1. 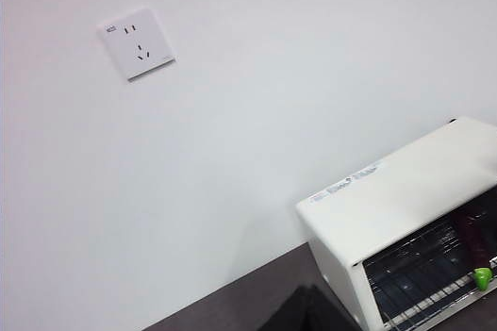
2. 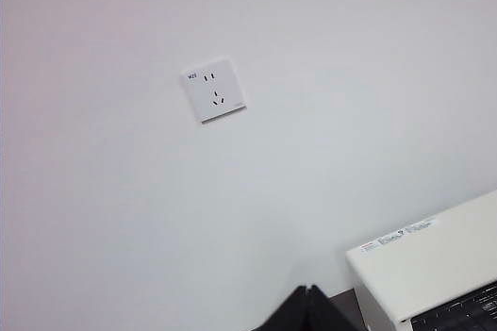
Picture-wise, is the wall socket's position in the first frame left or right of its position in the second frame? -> left
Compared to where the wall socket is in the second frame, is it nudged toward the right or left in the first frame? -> left
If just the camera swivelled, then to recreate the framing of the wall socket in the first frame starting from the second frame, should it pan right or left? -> right
